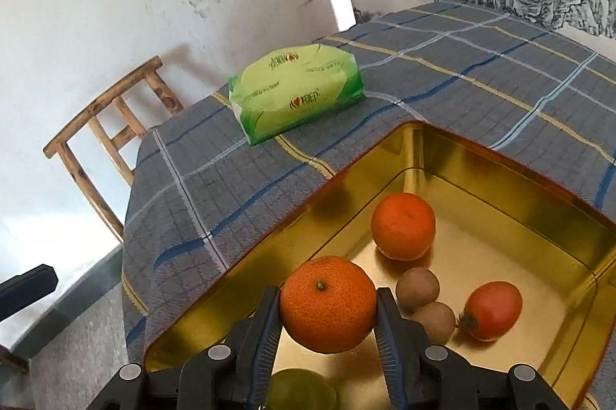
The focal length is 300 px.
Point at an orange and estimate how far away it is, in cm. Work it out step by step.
Pixel: (328, 299)
Edges: (279, 304), (375, 304)
Size in pixels = 375 - 279 = 96 px
Actual size ≈ 3.6 cm
Distance from the camera = focal length × actual size / size in pixels = 300 × 3.6 / 96 = 11.2 cm
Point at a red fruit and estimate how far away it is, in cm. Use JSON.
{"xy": [493, 308], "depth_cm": 13.1}
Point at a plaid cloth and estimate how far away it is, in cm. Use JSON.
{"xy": [490, 77], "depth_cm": 30.1}
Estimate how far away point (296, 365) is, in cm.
16.4
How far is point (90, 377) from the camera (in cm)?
82.8
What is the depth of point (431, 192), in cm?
21.8
